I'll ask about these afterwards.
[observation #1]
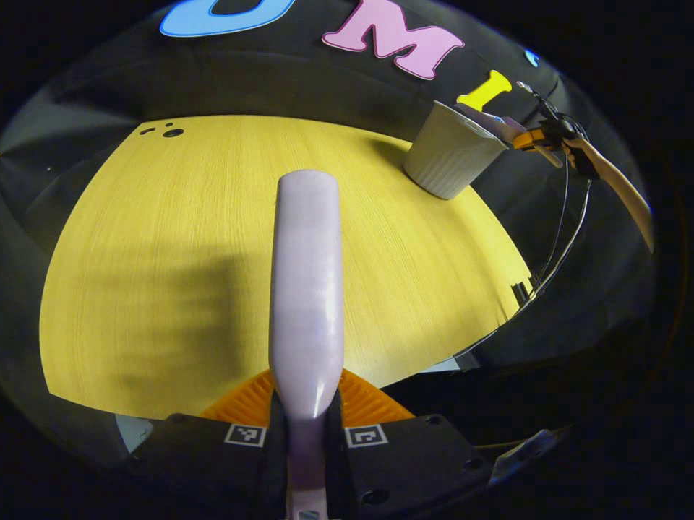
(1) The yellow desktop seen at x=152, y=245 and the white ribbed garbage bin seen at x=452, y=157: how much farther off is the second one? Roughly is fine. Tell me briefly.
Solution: Estimated 22cm.
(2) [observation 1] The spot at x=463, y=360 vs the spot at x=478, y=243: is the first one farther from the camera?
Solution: Yes
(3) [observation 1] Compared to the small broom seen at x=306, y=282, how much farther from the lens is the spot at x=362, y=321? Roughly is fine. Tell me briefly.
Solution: About 17cm further away.
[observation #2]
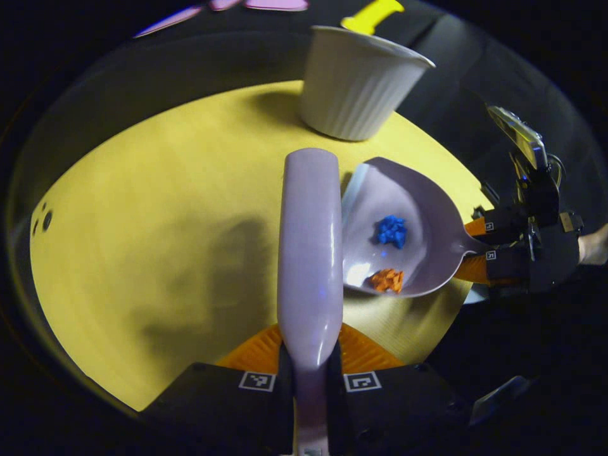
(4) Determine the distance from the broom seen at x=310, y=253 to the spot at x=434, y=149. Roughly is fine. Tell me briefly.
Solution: That's roughly 50cm.
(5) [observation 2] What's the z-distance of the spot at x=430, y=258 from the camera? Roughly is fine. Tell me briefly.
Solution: About 24cm from the camera.
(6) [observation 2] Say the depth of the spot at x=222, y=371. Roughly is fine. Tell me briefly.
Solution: Maybe 6cm.
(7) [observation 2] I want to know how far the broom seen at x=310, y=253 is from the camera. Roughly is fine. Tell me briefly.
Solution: 11cm from the camera.
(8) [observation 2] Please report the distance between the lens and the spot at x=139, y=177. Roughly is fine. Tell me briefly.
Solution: Looks like 23cm.
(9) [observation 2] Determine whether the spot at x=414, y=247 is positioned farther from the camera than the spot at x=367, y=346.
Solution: Yes
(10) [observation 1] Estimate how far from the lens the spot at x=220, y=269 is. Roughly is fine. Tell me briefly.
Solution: It's roughly 24cm from the lens.
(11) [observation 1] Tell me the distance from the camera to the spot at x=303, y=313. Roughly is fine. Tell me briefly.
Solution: Somewhere near 11cm.
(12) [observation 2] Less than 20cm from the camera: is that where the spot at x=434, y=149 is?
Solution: No
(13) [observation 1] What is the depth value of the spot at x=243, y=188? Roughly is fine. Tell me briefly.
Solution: Roughly 32cm from the viewpoint.
